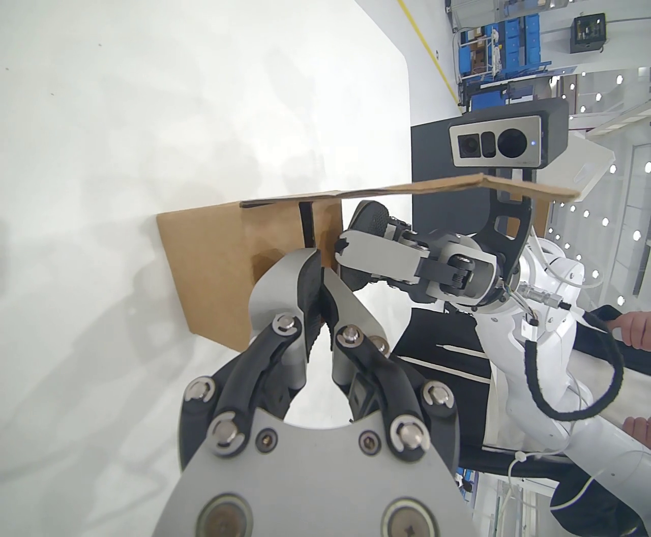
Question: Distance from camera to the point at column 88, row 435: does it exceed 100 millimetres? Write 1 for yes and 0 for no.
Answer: 1

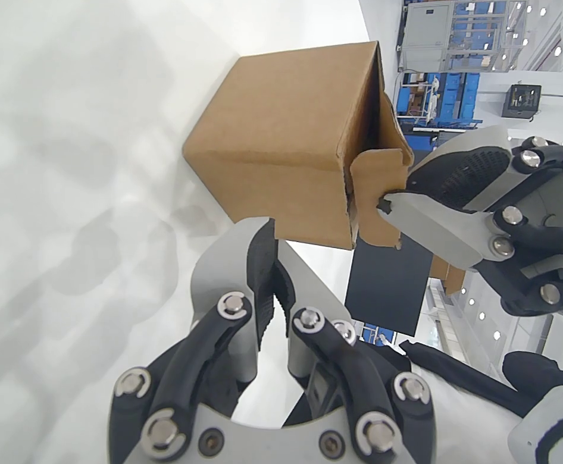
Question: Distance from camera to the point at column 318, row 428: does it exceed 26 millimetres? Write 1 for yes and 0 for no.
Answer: 1

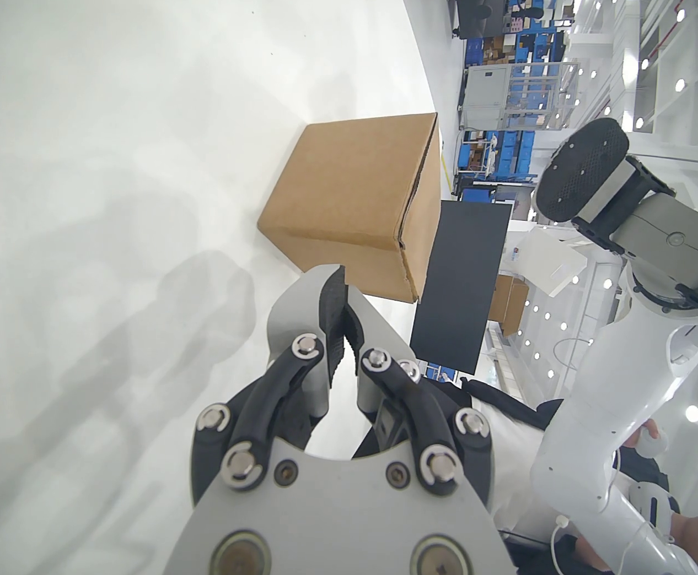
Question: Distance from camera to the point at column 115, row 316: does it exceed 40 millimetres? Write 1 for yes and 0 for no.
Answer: 1

